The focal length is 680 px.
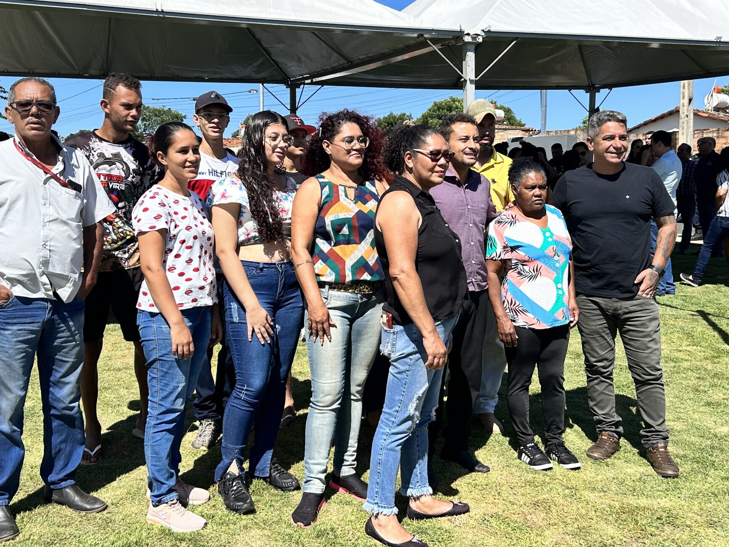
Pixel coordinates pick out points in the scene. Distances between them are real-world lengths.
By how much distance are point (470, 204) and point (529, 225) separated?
0.34m

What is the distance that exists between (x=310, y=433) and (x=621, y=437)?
218cm

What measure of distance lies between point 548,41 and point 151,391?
697cm

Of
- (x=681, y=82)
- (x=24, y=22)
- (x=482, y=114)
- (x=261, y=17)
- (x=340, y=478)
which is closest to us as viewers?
(x=340, y=478)

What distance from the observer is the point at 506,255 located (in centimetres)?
378

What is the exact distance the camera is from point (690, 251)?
12.2m

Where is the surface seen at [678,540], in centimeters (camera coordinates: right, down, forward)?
(141, 120, 319)

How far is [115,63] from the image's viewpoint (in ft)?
34.4

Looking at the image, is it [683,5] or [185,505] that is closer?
[185,505]

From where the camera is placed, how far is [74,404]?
10.6 ft

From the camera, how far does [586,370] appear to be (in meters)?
4.07

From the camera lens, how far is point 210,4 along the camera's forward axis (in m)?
6.12

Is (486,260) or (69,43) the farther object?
(69,43)

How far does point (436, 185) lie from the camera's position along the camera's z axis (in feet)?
12.1

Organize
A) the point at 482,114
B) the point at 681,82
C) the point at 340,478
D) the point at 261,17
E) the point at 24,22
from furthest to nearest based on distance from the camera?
the point at 681,82 → the point at 24,22 → the point at 261,17 → the point at 482,114 → the point at 340,478

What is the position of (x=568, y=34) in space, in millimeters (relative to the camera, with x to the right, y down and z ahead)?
(2210, -2594, 7371)

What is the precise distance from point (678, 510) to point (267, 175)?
2.59m

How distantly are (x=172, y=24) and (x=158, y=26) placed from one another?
20 cm

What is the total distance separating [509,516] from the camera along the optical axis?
11.1 ft

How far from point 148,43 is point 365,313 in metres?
8.25

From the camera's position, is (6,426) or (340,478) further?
(340,478)

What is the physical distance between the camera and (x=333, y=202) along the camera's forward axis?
3.09 metres

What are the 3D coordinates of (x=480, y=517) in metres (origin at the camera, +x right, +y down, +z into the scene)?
(0.56, 1.17, 3.38)
